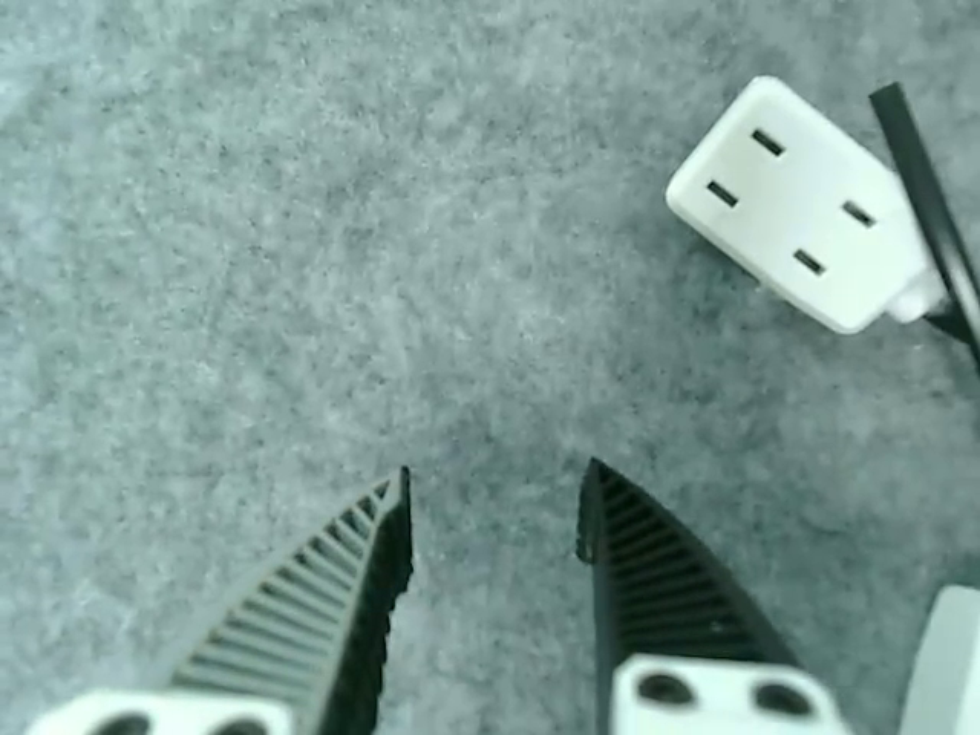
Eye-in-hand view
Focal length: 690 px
the outlet socket depth value: 132 mm
the outlet socket actual length: 58 mm
